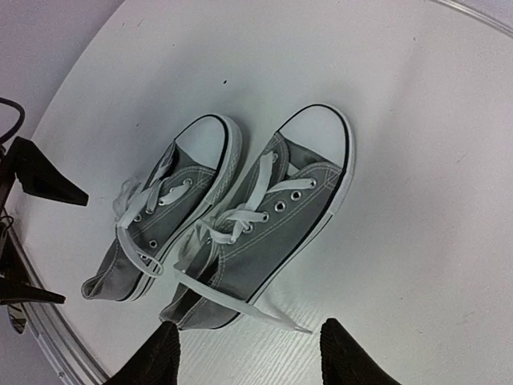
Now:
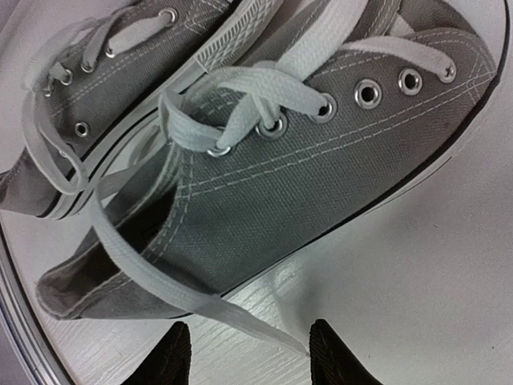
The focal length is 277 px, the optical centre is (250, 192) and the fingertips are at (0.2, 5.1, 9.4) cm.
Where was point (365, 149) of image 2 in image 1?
[285, 227]
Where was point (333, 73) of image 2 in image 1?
[265, 203]
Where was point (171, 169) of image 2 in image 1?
[214, 252]
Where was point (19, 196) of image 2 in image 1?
[112, 288]
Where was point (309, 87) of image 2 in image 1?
[257, 212]
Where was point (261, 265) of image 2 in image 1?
[258, 282]
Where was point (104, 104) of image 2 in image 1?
[163, 229]
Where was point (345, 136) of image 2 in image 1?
[275, 224]
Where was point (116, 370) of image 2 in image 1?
out of view
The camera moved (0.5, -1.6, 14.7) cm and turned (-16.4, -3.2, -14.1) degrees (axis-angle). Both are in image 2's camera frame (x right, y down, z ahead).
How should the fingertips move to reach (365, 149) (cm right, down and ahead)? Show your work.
In image 1: (285, 227)
Lens distortion: too large to triangulate
Depth by eye ~ 8.2 cm
Right of the camera ~ 3.7 cm
Down from the camera ~ -1.4 cm
From the fingertips = (right, down, depth) - fingertips = (3.7, -1.4, 8.2) - (0.2, 5.1, 9.4) = (3.5, -6.5, -1.2) cm
If I closed now, would that point be between the fingertips? no
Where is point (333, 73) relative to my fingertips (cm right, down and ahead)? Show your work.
In image 1: (265, 203)
Lens distortion: too large to triangulate
Depth by eye ~ 7.4 cm
Right of the camera ~ 2.5 cm
Down from the camera ~ -3.5 cm
From the fingertips = (right, down, depth) - fingertips = (2.5, -3.5, 7.4) - (0.2, 5.1, 9.4) = (2.3, -8.6, -2.0) cm
If I closed now, would that point be between the fingertips? no
